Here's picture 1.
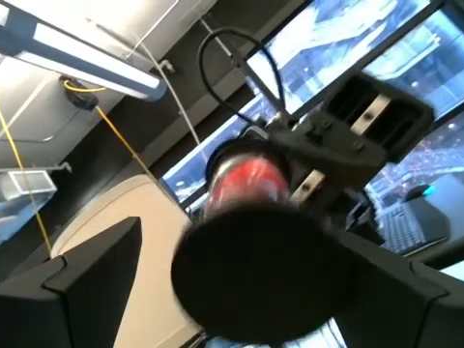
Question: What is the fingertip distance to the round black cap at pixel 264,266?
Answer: approx. 3.3 cm

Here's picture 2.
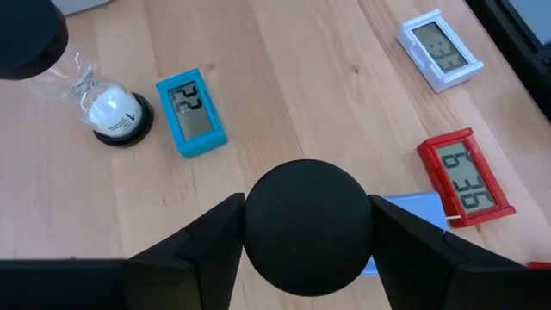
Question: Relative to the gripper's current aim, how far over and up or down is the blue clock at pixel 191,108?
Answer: left by 7.5 cm; up by 1.8 cm

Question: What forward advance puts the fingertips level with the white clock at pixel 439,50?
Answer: approx. 13.9 cm

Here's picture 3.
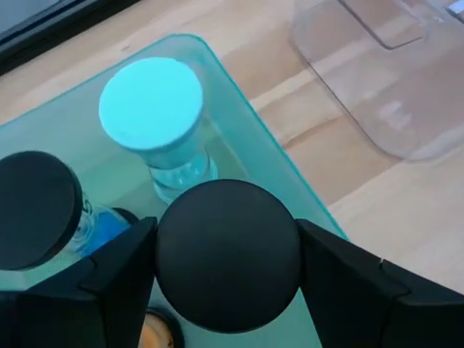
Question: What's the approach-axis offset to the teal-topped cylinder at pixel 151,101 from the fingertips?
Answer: approx. 3.4 cm

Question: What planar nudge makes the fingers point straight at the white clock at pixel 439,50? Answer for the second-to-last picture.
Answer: right by 11.8 cm; up by 6.1 cm

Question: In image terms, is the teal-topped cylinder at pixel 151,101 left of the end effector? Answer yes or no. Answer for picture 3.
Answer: yes

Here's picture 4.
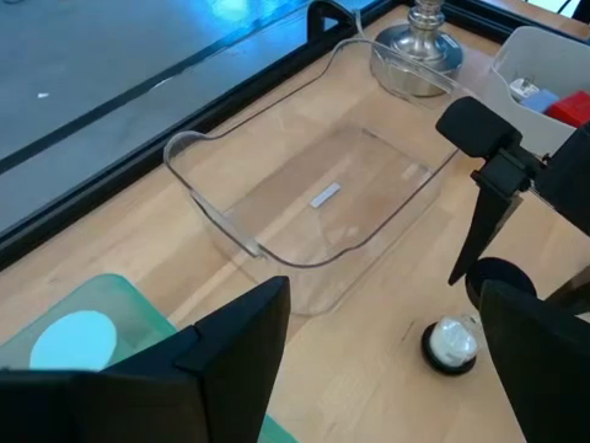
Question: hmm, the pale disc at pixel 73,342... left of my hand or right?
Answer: left

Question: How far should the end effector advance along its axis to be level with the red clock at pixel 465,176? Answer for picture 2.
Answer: approx. 7.5 cm

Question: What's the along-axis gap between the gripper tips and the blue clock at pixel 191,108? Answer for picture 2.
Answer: approx. 11.2 cm

